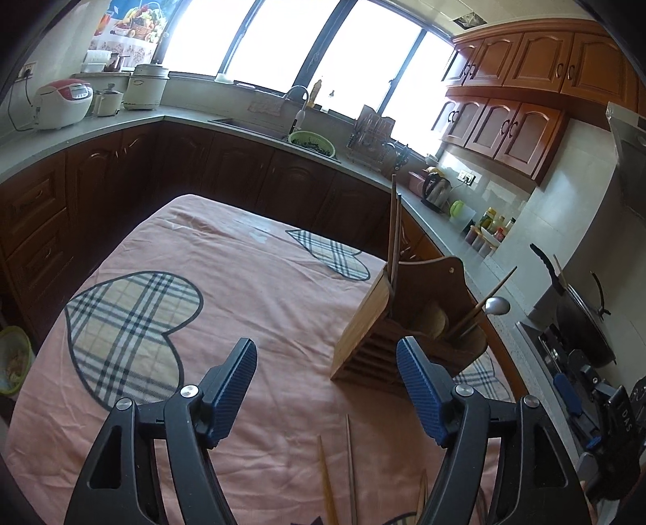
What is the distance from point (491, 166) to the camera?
51.13 inches

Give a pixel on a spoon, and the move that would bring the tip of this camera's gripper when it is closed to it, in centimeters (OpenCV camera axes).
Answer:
(497, 305), offset (24.1, 0.6, 15.9)

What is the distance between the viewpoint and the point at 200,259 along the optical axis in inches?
15.39

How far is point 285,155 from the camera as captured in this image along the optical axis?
1.319m

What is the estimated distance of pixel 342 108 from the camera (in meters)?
1.732

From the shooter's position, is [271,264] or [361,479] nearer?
[361,479]

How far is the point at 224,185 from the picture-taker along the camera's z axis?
138.0cm

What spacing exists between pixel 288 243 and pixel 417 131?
2.004m

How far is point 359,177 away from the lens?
1428 millimetres

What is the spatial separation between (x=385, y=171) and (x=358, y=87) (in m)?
0.795

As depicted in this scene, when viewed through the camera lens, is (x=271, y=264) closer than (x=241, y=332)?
No

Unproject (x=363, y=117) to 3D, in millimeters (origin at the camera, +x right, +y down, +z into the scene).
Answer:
(284, -1229, 1640)

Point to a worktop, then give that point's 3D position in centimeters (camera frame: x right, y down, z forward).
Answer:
(250,283), at (-12.7, 1.2, 40.1)

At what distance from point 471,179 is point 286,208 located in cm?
143.5

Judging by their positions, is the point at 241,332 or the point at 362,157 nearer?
the point at 241,332

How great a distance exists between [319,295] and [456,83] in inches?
80.73

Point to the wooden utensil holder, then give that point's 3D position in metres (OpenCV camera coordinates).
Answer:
[363, 327], at (0.044, 0.061, 0.290)

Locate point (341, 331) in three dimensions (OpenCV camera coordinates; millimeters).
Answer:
(24, 91, 405)

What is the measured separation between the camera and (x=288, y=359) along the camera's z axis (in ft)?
1.051

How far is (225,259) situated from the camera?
16.56 inches
